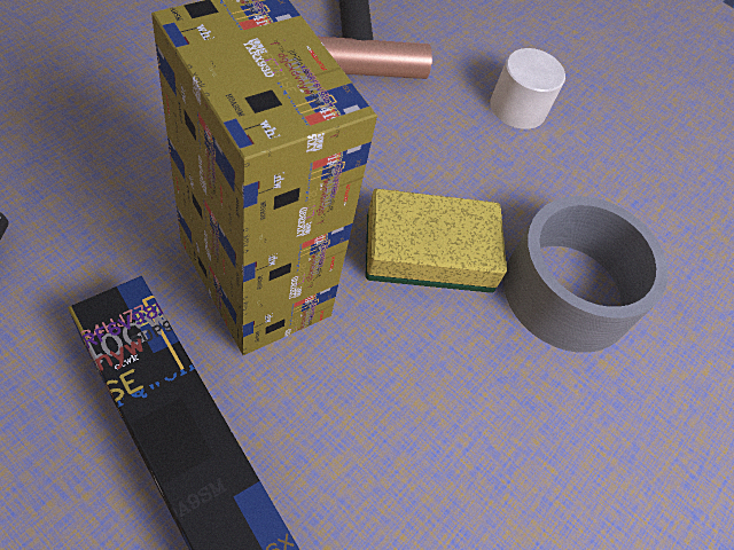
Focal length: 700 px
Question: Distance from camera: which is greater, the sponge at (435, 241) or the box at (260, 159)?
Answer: the sponge

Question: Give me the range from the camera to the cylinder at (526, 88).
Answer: 52cm

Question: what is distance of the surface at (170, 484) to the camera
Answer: 34cm

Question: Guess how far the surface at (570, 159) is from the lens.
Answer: 54cm

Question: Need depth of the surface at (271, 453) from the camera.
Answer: 39cm

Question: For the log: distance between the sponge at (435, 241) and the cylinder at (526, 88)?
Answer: 16cm

